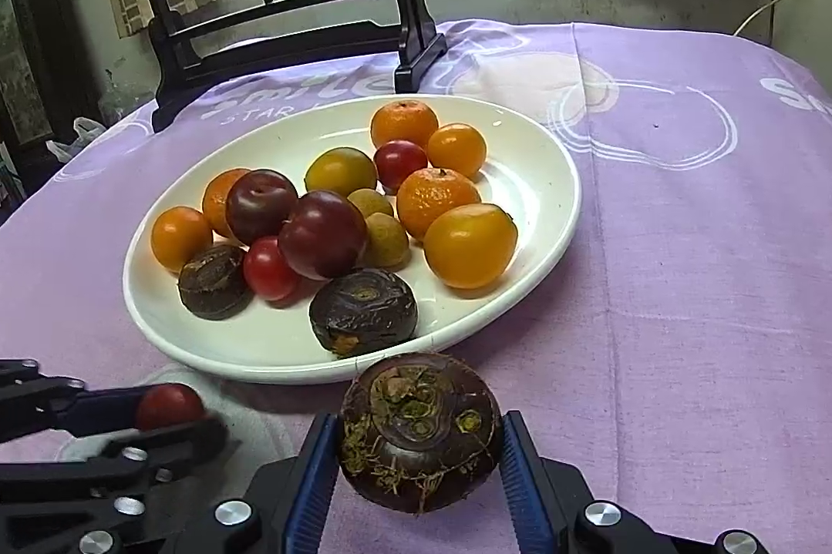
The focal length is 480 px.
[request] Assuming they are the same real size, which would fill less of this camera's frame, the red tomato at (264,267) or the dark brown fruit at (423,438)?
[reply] The red tomato
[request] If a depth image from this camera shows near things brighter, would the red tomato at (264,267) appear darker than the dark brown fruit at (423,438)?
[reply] Yes
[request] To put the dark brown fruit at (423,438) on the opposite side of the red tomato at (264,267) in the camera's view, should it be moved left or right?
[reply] Left
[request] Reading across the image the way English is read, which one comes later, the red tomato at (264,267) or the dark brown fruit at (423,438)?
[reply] The dark brown fruit
